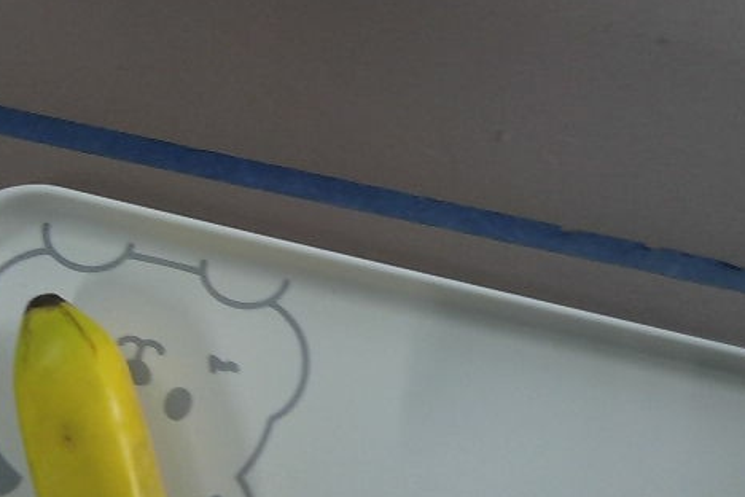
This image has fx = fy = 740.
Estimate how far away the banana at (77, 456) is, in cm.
21.2
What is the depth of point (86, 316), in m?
0.229
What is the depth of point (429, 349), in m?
0.252
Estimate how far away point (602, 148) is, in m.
0.268
